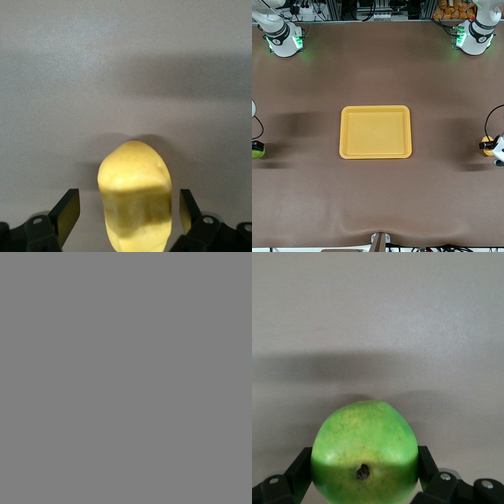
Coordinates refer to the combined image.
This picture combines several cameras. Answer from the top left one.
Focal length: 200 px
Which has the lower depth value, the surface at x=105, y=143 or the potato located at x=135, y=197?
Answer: the potato located at x=135, y=197
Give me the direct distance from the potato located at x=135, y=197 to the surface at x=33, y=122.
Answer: 11.5 cm
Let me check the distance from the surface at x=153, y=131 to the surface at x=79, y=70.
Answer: 7.6 cm
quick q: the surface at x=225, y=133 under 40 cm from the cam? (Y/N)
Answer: Y
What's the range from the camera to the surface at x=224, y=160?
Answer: 16.2 cm
